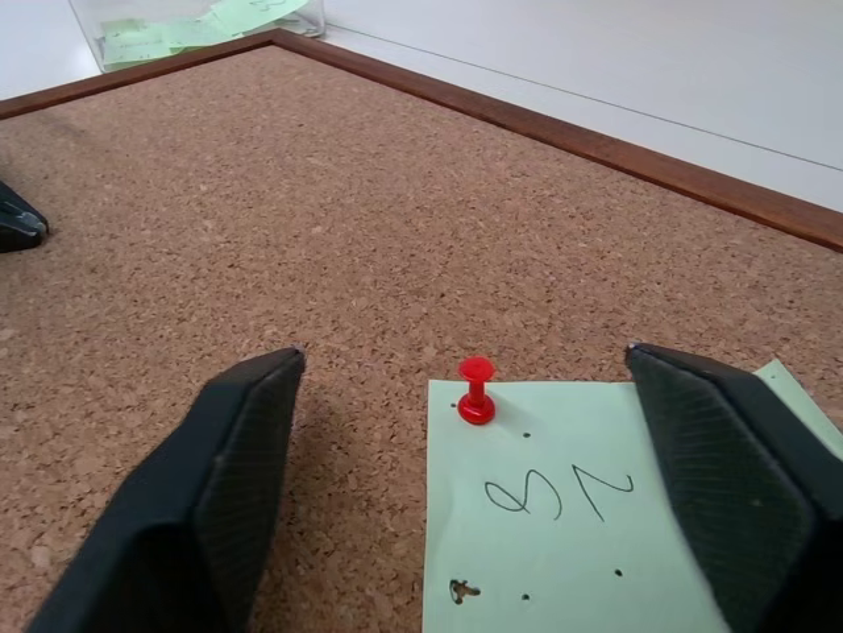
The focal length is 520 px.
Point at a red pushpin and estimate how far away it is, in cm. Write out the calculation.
Location: (474, 391)
Opposite edges: (476, 356), (476, 423)
Apparent size = 423 - 356 = 67 px
Physical size ≈ 1.4 cm
Distance from the camera = focal length * physical size / apparent size = 520 * 1.4 / 67 = 10.9 cm
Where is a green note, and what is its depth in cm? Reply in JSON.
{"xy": [578, 526], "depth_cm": 8.8}
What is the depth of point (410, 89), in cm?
23.7
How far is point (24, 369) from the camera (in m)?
0.118
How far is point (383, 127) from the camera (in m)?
0.210
